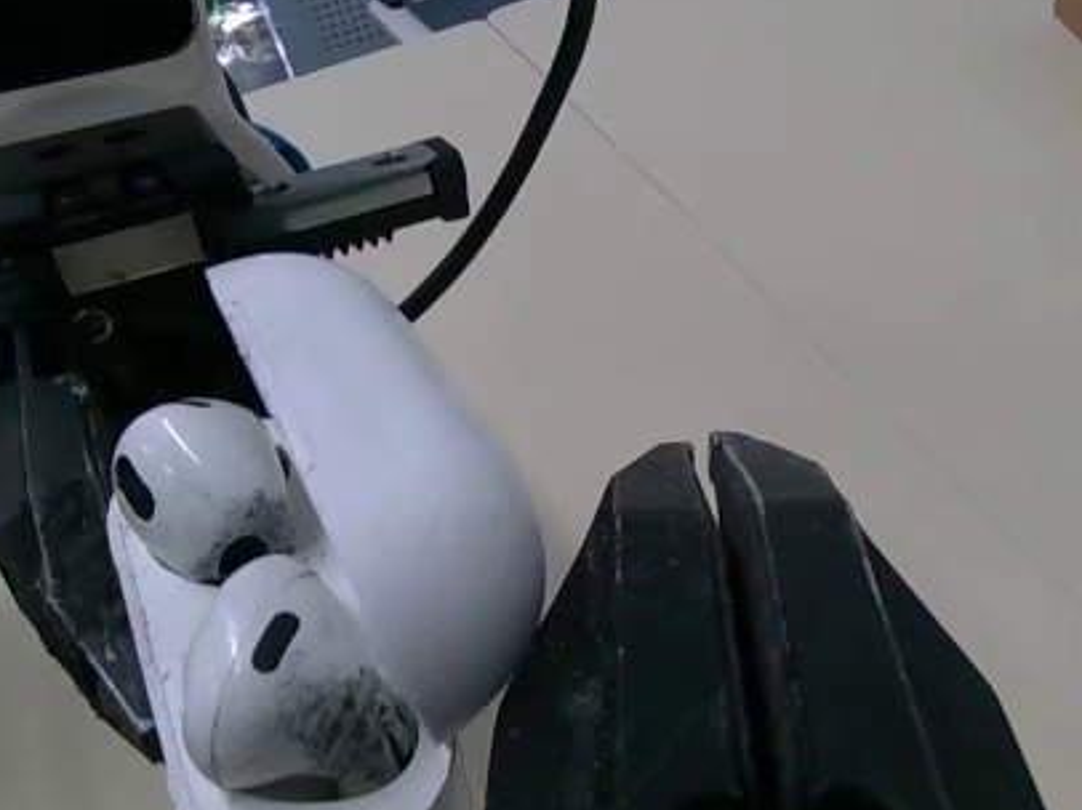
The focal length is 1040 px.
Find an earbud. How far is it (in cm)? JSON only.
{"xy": [286, 696], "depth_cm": 6.6}
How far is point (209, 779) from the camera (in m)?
0.07
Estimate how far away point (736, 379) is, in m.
0.40
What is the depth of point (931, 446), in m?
0.36
